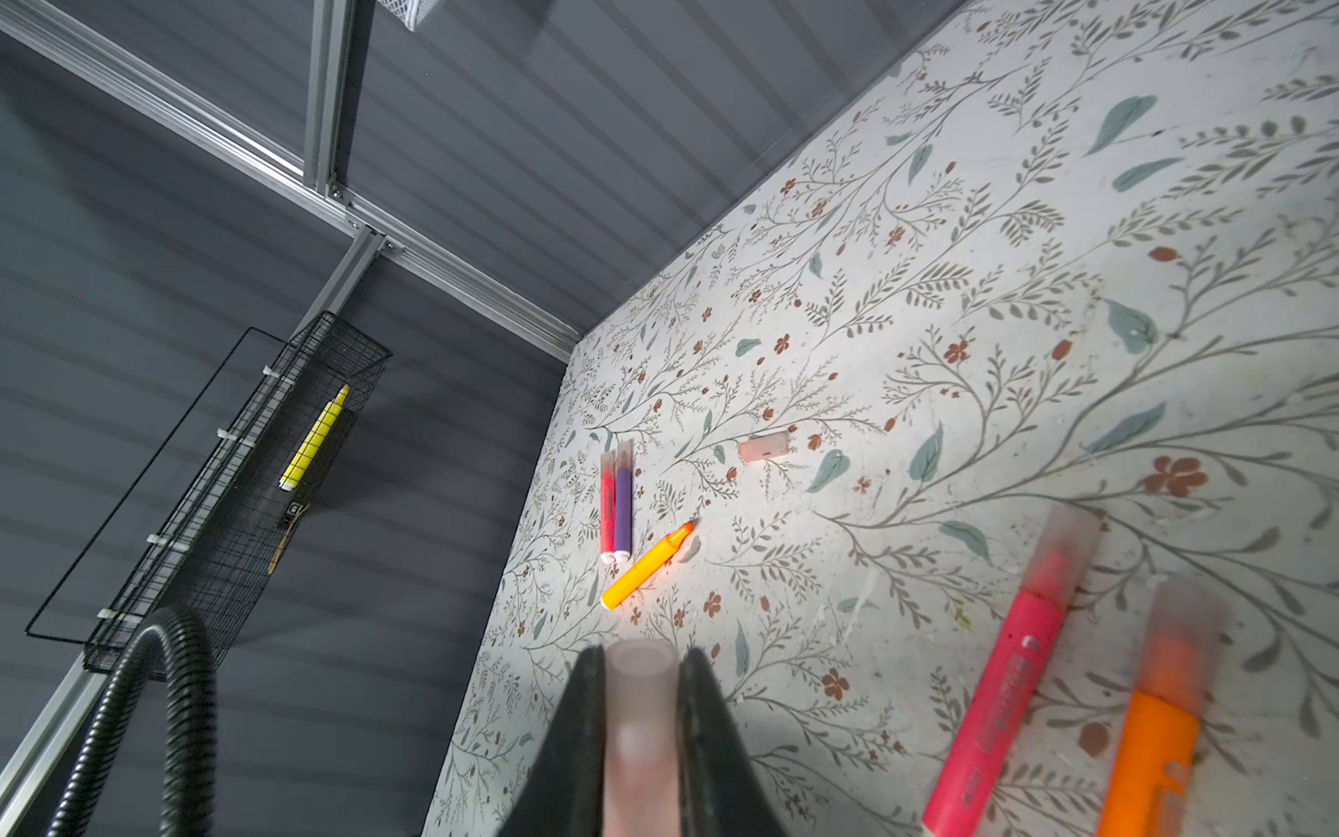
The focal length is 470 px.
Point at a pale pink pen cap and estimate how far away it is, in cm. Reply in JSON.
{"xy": [1188, 620], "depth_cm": 15.1}
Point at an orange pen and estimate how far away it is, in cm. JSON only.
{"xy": [671, 542], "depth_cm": 38.3}
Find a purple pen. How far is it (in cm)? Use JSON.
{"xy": [625, 446], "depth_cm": 53.7}
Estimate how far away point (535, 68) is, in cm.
53.3
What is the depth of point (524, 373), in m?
0.870
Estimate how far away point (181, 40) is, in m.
0.588
